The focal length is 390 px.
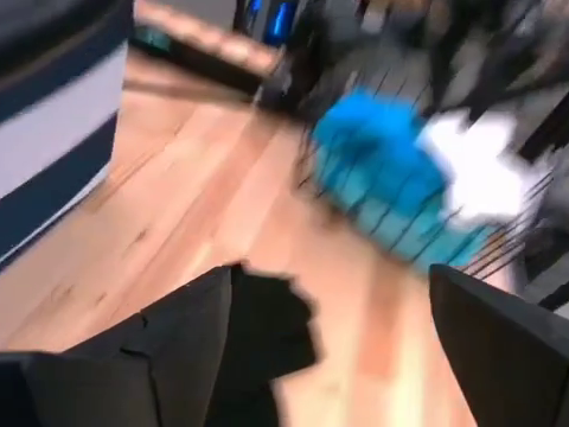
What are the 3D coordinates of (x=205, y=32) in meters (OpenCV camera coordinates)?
(-0.159, -0.365, 0.781)

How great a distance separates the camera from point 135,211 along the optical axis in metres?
0.421

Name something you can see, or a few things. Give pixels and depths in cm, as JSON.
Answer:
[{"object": "black cloth", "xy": [273, 338], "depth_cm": 35.5}]

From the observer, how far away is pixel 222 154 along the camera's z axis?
0.526 metres

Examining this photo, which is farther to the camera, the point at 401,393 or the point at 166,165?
the point at 166,165

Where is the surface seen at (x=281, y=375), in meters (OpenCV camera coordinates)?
(-0.003, 0.142, 0.335)

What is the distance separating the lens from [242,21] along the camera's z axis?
2352 millimetres

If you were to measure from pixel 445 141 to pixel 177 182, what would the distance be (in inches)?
12.42

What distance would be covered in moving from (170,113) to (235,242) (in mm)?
247

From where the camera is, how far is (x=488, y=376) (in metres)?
0.077

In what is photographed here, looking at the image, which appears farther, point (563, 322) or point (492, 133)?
point (492, 133)

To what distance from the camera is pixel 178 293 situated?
85 millimetres

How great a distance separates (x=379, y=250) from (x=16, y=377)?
466 mm

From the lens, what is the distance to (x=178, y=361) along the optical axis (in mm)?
70

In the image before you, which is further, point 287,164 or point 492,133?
point 287,164

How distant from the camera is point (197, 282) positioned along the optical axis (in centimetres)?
9.1

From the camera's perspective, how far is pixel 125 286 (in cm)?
35.7

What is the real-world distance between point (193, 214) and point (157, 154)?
0.108 metres
